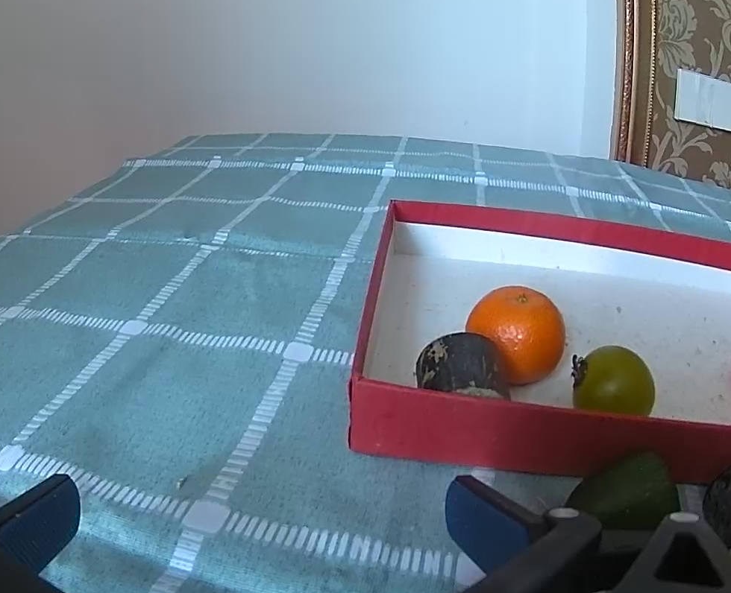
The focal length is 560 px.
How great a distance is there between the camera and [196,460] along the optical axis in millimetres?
191

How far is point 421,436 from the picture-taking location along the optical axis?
18.6cm

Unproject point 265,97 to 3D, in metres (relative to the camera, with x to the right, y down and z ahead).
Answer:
(-0.148, -0.316, 0.833)

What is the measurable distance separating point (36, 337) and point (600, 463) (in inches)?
10.73

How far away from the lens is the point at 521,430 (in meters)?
0.177

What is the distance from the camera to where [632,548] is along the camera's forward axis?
3.55 inches

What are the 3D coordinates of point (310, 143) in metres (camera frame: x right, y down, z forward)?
(-0.062, -0.186, 0.655)

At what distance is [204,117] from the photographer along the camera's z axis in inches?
32.76

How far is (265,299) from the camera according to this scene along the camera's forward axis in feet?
0.992

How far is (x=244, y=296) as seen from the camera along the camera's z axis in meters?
0.305

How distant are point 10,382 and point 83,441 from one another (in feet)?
0.215

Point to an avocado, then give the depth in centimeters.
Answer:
[625, 491], 15.5 centimeters

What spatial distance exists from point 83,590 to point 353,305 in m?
0.201

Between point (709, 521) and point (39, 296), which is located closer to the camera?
point (709, 521)

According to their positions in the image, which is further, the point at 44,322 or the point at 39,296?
the point at 39,296

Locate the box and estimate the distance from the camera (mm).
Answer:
(538, 434), 176 mm

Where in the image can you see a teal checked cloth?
(128, 335)

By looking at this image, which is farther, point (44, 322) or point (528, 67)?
point (528, 67)

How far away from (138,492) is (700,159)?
40.22 inches

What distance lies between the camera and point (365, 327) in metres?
0.214
